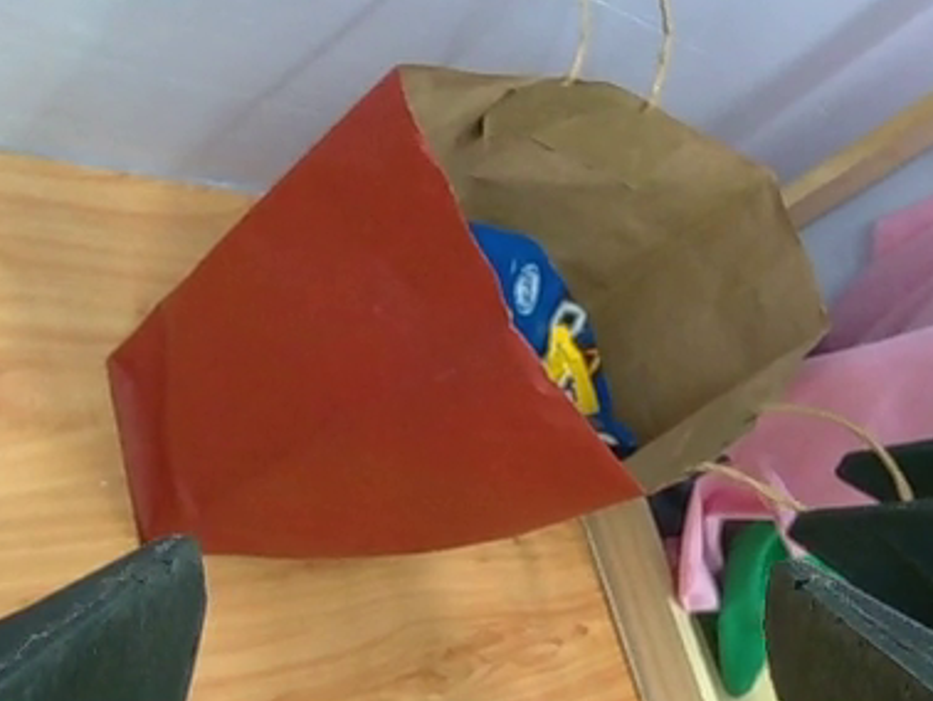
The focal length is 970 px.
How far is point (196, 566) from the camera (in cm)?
14.8
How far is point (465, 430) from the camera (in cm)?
39.5
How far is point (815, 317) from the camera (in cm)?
54.3
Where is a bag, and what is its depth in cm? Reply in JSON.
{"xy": [334, 393], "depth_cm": 41.3}
